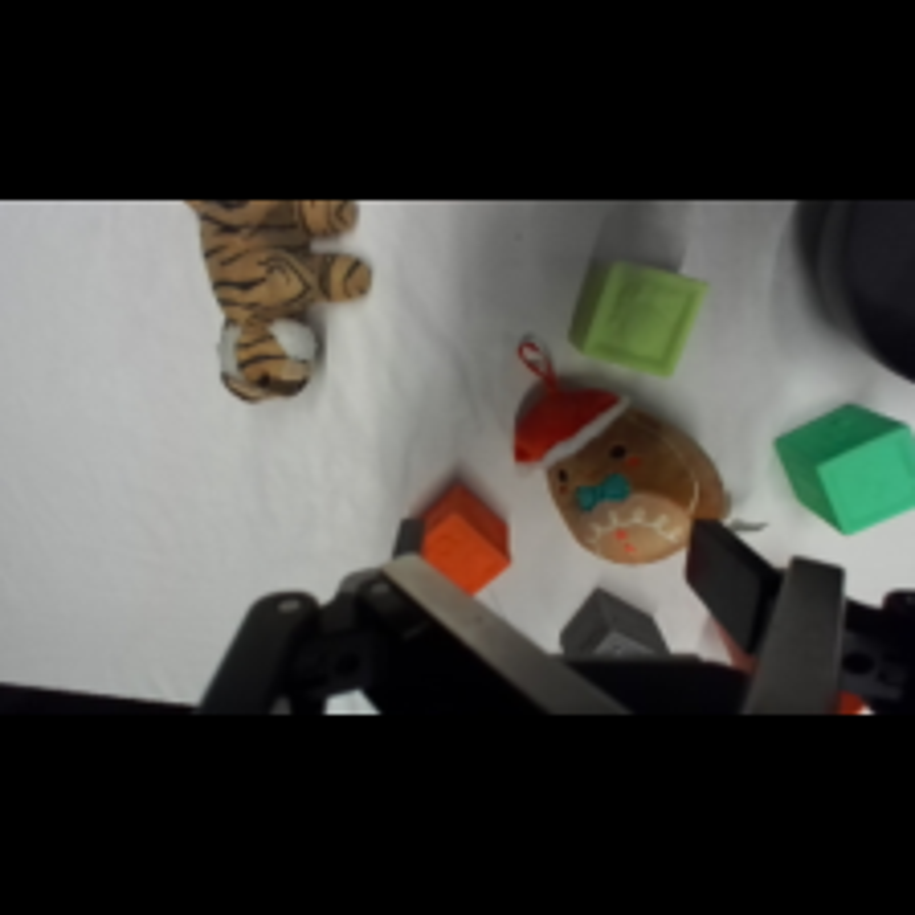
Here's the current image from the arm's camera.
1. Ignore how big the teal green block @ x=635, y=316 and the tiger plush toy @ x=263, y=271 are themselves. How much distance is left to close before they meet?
approx. 13.1cm
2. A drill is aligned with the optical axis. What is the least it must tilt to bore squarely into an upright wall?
approx. 71 degrees
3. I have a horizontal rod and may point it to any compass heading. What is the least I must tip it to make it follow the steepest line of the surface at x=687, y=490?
approx. 29 degrees
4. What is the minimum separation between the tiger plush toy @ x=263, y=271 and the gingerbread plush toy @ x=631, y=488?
approx. 10.6cm
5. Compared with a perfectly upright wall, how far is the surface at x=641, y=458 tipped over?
approx. 52 degrees
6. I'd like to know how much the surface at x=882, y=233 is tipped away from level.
approx. 2 degrees
